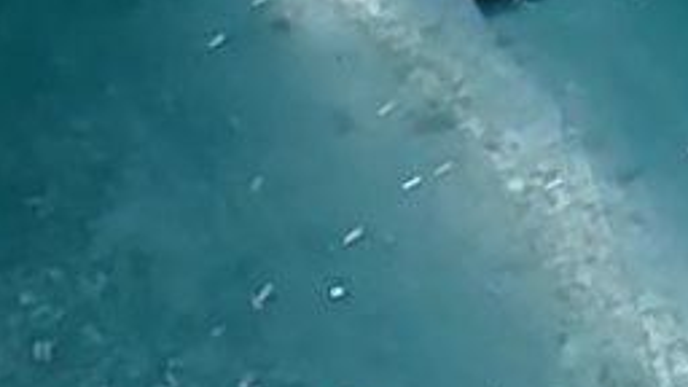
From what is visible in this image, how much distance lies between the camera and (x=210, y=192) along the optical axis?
368 millimetres

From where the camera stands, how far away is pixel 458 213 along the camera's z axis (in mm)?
354

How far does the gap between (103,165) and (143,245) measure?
2.7 centimetres

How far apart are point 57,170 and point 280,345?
7.6 centimetres

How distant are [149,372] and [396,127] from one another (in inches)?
3.21

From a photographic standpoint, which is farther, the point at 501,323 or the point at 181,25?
the point at 181,25

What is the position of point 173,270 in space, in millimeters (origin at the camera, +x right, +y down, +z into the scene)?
(-37, 17, 355)

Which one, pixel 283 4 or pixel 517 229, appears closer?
pixel 517 229

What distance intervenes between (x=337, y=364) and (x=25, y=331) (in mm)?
69

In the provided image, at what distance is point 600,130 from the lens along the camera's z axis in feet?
1.20

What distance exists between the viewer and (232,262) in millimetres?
354

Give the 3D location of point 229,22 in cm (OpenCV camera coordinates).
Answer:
(-2.9, -4.3, 40.5)

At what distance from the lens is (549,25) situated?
0.39 m

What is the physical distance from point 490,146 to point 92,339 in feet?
0.33

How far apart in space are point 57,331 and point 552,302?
0.11 m

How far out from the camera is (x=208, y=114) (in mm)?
383

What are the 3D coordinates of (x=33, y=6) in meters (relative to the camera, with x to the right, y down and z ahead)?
(-0.079, -0.048, 0.414)

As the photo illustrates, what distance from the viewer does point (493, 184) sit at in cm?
35.8

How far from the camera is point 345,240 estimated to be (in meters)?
0.35

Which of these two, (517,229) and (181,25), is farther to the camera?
(181,25)

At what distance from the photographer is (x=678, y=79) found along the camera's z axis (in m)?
0.37
